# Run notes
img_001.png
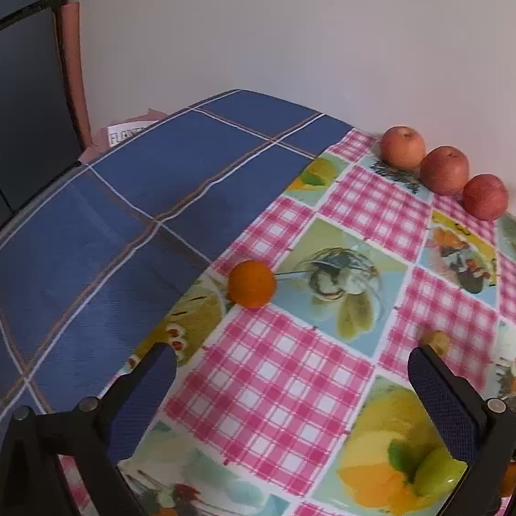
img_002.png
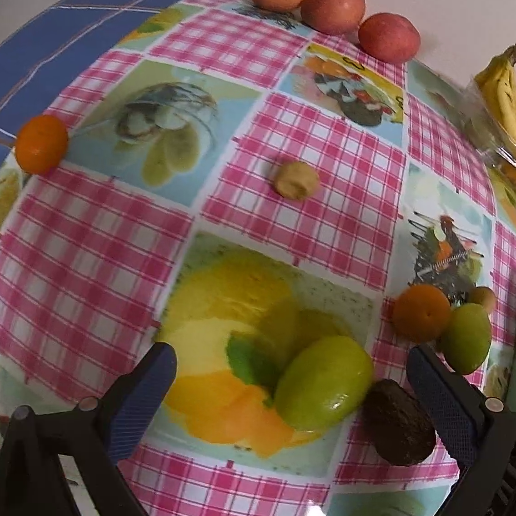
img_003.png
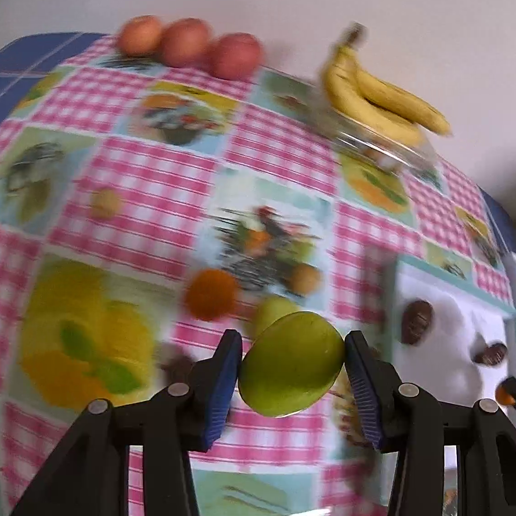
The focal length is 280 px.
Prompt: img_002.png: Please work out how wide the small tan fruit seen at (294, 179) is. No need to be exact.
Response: Around 3 cm across.

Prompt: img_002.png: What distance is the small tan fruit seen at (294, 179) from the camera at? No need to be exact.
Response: Looks like 15 cm.

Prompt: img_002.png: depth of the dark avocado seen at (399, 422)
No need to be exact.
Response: I'd say 12 cm.

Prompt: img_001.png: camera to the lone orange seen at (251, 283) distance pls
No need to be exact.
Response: 21 cm or so.

